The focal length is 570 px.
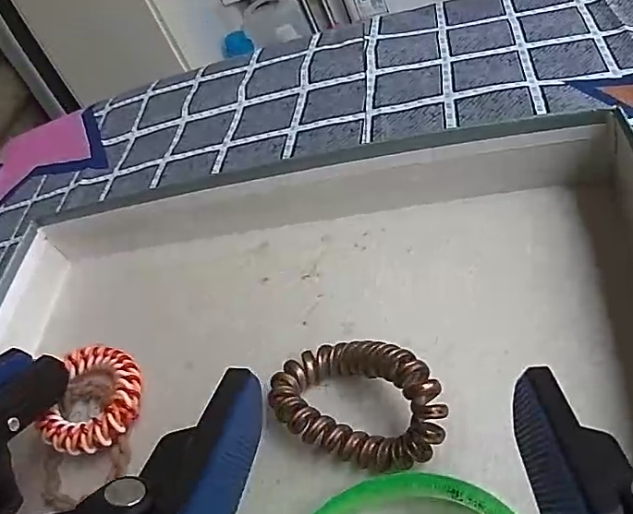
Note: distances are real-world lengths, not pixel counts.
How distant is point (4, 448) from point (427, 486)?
5.10 inches

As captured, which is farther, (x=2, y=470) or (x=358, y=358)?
(x=358, y=358)

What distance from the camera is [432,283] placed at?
0.20 metres

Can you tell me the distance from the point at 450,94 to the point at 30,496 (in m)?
0.28

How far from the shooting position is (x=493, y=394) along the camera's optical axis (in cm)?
17.0

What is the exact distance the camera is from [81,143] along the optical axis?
401 mm

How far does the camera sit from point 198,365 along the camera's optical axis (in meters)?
0.22

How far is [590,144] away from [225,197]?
0.15 metres

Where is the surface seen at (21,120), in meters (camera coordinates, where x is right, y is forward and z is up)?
(-0.620, 1.047, 0.274)

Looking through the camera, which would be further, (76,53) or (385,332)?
(76,53)

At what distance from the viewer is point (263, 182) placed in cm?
23.7

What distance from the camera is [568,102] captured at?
0.778 feet

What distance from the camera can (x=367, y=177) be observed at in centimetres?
22.6

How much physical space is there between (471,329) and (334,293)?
2.23 inches

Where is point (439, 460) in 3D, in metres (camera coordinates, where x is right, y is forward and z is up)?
(0.036, 0.163, -0.063)

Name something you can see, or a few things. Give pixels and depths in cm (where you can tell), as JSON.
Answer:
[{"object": "orange spiral band", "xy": [94, 391]}, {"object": "brown spiral band", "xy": [358, 409]}, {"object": "shallow white tray", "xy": [50, 253], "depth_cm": 29.2}]

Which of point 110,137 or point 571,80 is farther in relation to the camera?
point 110,137

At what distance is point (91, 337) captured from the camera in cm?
25.7
